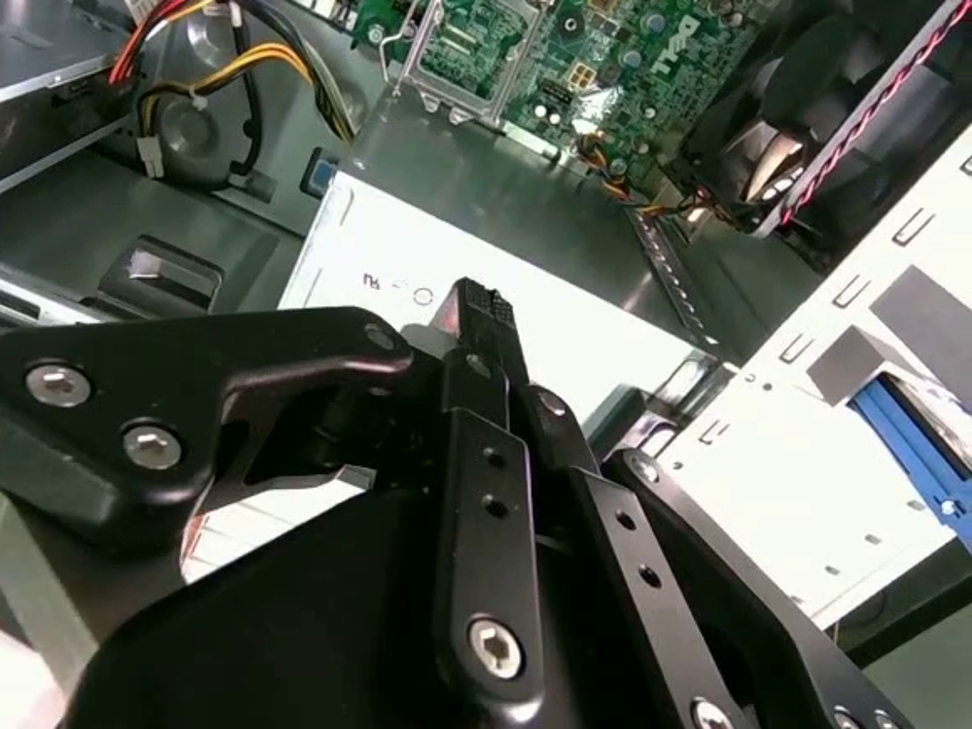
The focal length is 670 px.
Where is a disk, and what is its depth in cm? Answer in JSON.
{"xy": [912, 453], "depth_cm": 31.8}
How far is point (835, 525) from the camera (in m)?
0.476
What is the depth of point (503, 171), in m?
0.272
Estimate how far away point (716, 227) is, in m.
0.288
